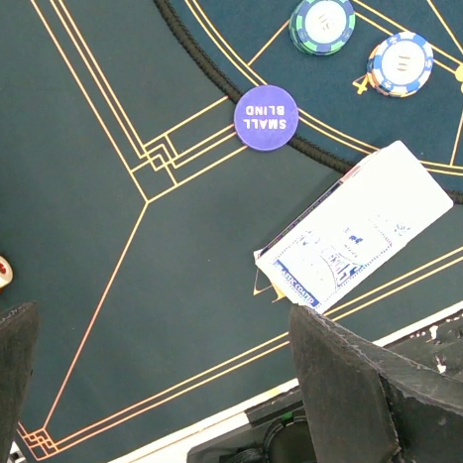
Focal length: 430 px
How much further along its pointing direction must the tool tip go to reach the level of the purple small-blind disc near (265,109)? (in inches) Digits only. 8
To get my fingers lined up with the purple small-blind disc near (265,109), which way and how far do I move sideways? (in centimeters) right 7
